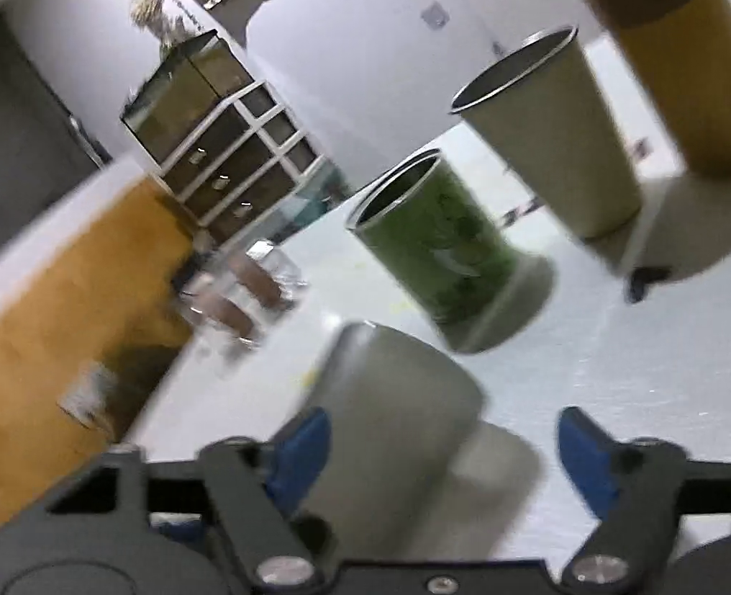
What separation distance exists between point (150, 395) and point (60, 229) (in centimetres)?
59.5

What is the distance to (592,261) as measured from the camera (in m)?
0.27

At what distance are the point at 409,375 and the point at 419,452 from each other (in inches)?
1.24

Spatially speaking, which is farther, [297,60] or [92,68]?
[92,68]

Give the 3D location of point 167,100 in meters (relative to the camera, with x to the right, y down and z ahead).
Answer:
(-0.550, -0.518, 1.312)

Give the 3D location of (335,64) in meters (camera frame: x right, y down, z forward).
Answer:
(-0.093, -0.608, 1.320)

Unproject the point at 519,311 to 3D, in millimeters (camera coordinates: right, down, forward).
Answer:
(86, 8, 292)

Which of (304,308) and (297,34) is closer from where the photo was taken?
(304,308)

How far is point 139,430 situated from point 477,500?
632mm

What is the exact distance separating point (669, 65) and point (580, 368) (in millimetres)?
154

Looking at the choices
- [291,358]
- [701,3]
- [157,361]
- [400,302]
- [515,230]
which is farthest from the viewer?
[157,361]

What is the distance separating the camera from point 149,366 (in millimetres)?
1185

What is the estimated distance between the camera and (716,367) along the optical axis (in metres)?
0.17

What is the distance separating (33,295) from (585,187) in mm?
1401

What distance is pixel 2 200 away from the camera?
1.33 m

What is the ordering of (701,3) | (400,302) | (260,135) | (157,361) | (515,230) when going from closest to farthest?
1. (701,3)
2. (515,230)
3. (400,302)
4. (157,361)
5. (260,135)

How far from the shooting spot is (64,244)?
1.36 metres

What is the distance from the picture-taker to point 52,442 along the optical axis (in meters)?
1.12

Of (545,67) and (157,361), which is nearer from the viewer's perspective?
(545,67)

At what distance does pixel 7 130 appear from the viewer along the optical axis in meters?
1.41

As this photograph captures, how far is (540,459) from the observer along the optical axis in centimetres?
20.3

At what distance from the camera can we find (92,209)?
1.49 metres

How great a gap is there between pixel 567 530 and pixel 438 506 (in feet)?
0.23
